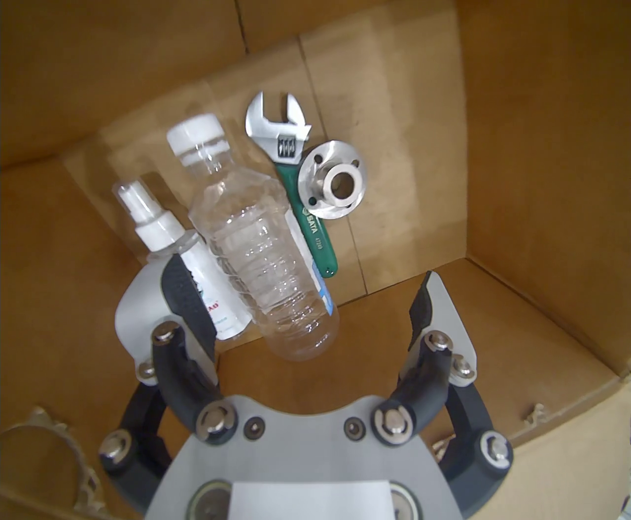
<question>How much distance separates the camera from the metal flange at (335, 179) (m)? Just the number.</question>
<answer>0.172</answer>
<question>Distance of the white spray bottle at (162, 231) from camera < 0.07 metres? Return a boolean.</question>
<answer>False</answer>
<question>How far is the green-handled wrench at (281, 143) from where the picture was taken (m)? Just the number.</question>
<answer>0.166</answer>
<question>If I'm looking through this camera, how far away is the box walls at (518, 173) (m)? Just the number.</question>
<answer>0.163</answer>
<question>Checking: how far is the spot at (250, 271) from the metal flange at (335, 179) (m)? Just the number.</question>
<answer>0.091</answer>
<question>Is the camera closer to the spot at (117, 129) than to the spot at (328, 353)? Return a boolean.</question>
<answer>True</answer>
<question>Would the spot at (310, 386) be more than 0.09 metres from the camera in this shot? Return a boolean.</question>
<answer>True</answer>
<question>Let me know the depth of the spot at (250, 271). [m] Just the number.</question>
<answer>0.150</answer>
